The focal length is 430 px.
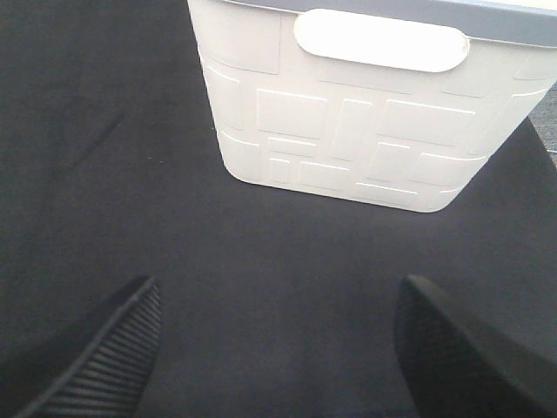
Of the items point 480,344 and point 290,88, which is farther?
point 290,88

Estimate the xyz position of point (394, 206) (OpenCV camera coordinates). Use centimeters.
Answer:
(10.2, 1.1, 38.4)

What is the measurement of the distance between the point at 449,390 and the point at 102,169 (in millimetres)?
371

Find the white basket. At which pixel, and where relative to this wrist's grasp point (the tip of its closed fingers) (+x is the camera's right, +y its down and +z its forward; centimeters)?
(347, 139), offset (4.9, -7.0, 19.2)

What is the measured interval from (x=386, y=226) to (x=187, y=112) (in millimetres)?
227

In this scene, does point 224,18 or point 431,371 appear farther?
point 224,18

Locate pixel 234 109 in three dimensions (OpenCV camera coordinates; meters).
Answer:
(-0.031, -0.060, 0.306)

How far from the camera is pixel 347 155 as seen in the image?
0.33 meters

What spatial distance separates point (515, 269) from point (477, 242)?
0.114ft

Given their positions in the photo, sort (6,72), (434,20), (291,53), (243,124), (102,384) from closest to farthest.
(102,384)
(434,20)
(291,53)
(243,124)
(6,72)

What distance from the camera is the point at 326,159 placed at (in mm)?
340

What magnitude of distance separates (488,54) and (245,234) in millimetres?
222

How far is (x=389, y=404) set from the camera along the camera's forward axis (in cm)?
29.7

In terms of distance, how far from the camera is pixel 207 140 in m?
0.42

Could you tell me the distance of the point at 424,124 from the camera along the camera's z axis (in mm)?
286

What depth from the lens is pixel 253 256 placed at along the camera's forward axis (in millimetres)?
356

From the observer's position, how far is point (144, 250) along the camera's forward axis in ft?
1.16

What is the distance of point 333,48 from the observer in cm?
23.9
